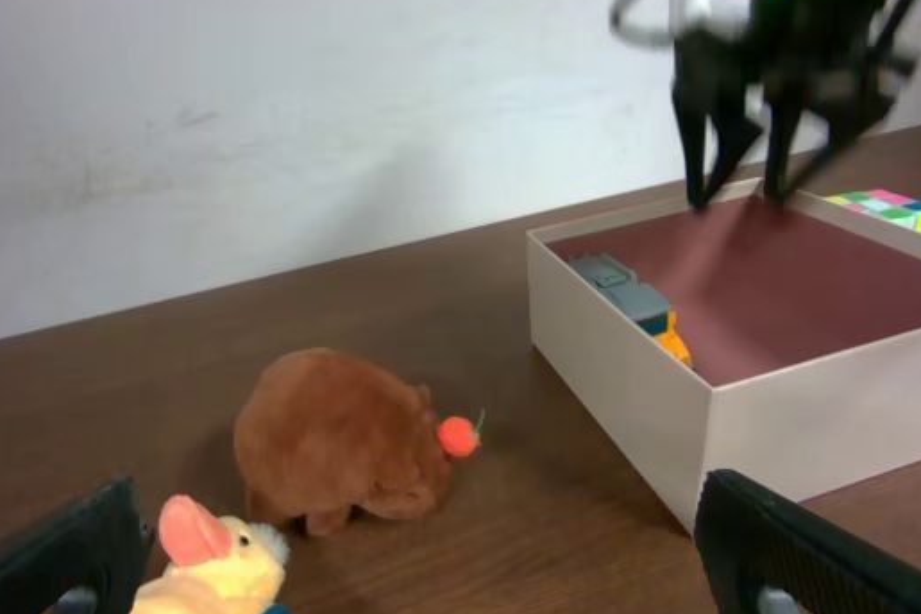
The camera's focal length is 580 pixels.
On the wrist camera, does the arm need to shift up or down to be pointed dead at the yellow plush at pixel column 220, row 580?
A) down
B) up
Answer:
A
Tell me how far into the scene the yellow plush at pixel column 220, row 580 sits, measured from the camera.
A) 498 mm
B) 241 mm
Answer:
B
how much left or right till im lined up with the yellow plush at pixel column 220, row 580
A) 86 mm to the right
B) 86 mm to the left
Answer:
B
